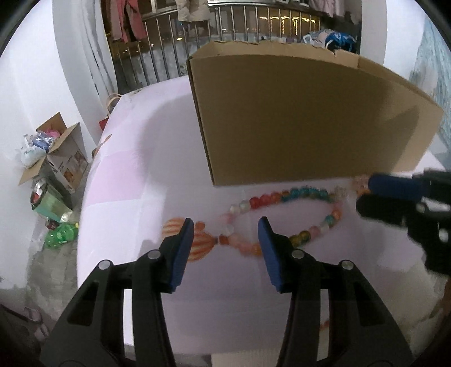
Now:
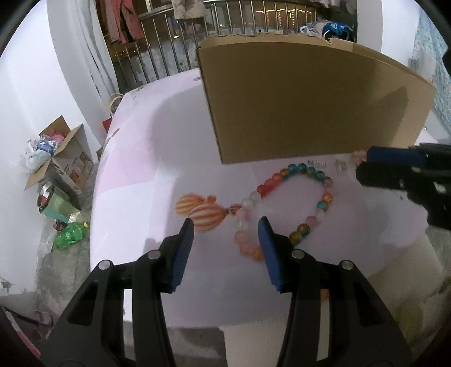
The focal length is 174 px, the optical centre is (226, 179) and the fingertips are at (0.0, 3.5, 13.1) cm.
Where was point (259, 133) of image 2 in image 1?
[254, 156]
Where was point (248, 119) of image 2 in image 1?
[244, 141]
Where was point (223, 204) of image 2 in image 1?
[211, 232]
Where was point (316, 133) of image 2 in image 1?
[317, 156]
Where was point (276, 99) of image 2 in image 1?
[276, 119]
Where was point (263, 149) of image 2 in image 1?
[257, 171]
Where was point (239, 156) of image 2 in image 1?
[231, 179]
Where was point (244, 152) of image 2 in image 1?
[237, 174]
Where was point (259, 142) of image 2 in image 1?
[253, 163]
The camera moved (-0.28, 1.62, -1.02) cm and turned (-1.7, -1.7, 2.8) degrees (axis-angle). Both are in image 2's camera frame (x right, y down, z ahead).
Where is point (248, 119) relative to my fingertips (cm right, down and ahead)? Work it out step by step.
In image 1: (244, 141)
Lens distortion: too large to triangulate
Estimated depth ≈ 13.4 cm
Right of the camera ≈ 1.8 cm
Down from the camera ≈ -4.9 cm
From the fingertips = (right, down, depth) - fingertips = (1.8, -4.9, 13.4) - (0.0, 3.5, 13.1) = (1.8, -8.4, 0.3) cm
Between the fingers? no
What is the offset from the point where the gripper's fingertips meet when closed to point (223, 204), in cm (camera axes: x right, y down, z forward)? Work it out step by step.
In image 1: (211, 232)
Lens distortion: small
With the camera's turn undone = (211, 232) rotated by (1.7, 1.7, -2.8) degrees = (219, 227)
Disparity in y = 227 - 204 = 23 px
Pixels from centre = 227 - 179 = 48 px
Depth = (focal length × move down - pixels from centre × move ahead) / disparity = (174 × 1.62 - 48 × (-1.02)) / 23 = (281.88 - (-48.96)) / 23 = 330.84 / 23 = 14.4 cm
Right of the camera = (x - centre x) × depth / focal length = (223 - 226) × 14.4 / 174 = -0.2 cm
Down from the camera = (y - centre y) × depth / focal length = (204 - 179) × 14.4 / 174 = 2.1 cm
From the fingertips = (right, down, depth) - fingertips = (-0.2, 2.1, 14.4) - (0.0, 3.5, 13.1) = (-0.2, -1.4, 1.3) cm
Between the fingers? no
